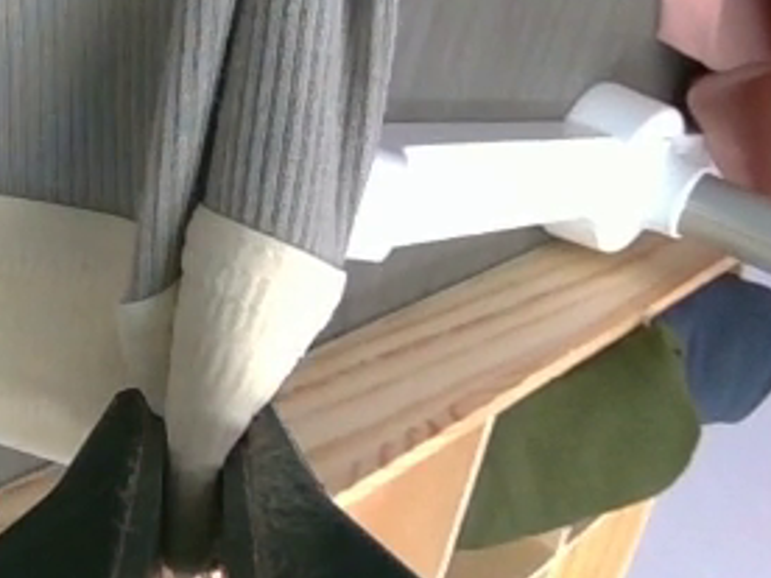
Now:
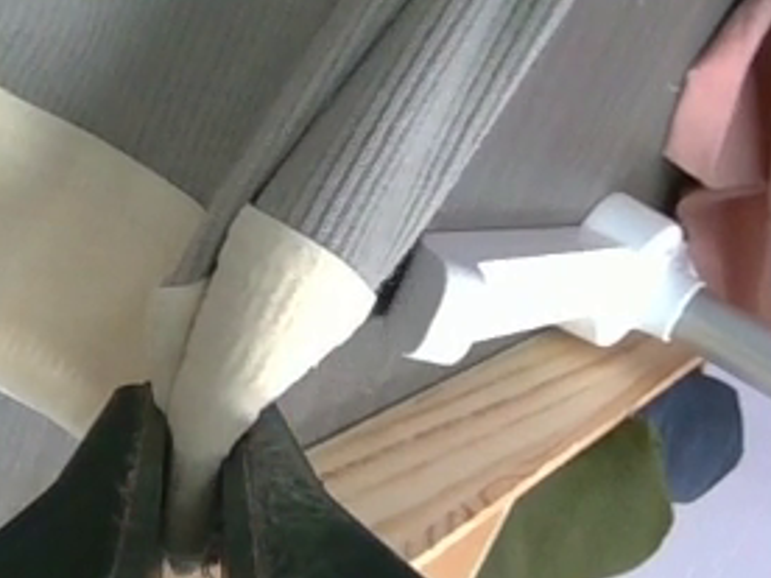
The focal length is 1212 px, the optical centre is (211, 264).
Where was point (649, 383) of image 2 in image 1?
[666, 288]
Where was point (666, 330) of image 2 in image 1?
[672, 225]
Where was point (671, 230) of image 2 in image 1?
[669, 116]
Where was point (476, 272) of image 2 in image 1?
[400, 156]
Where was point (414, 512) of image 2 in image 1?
[369, 431]
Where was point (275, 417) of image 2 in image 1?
on the gripper
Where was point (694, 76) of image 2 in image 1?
out of view
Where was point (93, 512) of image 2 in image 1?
on the gripper
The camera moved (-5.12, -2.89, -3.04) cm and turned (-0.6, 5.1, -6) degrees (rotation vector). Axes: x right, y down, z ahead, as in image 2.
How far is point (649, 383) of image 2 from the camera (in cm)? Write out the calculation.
In image 1: (666, 288)
Lens distortion: small
Without the rotation = (666, 288) rotated by (0.6, -5.1, 6) degrees = (542, 315)
Shift in x = 542 - 649 = -107 px
Pixels from centre = 542 - 211 = 331 px
Depth = (focal length · move right - pixels from centre · move ahead) / shift = (1212 · (-5.12) - 331 · (-3.04)) / (-107) = (-6205.44 - (-1006.24)) / (-107) = -5199.2 / (-107) = 48.6 cm
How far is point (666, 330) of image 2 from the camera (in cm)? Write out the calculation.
In image 1: (672, 225)
Lens distortion: small
Without the rotation = (672, 225) rotated by (0.6, -5.1, 6) degrees = (555, 255)
Shift in x = 555 - 666 = -111 px
Pixels from centre = 555 - 211 = 344 px
Depth = (focal length · move right - pixels from centre · move ahead) / shift = (1212 · (-5.12) - 344 · (-3.04)) / (-111) = (-6205.44 - (-1045.76)) / (-111) = -5159.68 / (-111) = 46.5 cm
